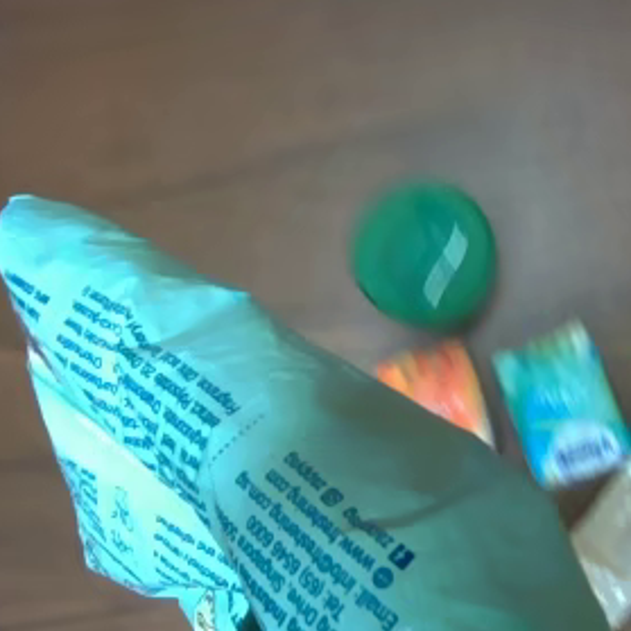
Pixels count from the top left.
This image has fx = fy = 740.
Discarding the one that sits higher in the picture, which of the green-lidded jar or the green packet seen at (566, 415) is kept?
The green packet.

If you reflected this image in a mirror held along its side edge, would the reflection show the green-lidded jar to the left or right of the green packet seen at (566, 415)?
Right.

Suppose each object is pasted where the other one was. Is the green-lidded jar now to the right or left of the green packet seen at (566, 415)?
Right.

